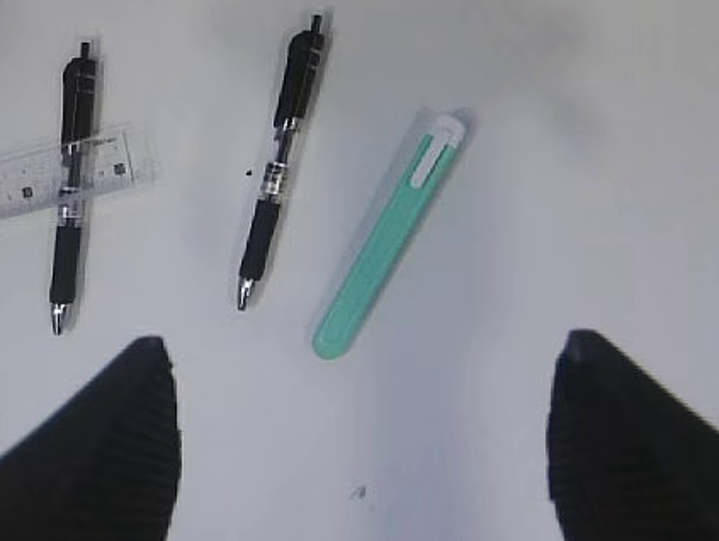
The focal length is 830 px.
Query: Point (629, 473) is it farther from camera than point (119, 34)?
(A) No
(B) Yes
Result: A
Query: If you measured from the camera, would point (26, 463) or point (560, 351) be closer?
(A) point (26, 463)
(B) point (560, 351)
Result: A
Query: Quick one: depth of point (130, 528)?
(A) 20.6 cm
(B) 10.2 cm
(C) 2.5 cm
(D) 5.0 cm
Result: B
Query: distance from camera to point (155, 317)?
(A) 87.6 cm
(B) 182.2 cm
(C) 42.1 cm
Result: C
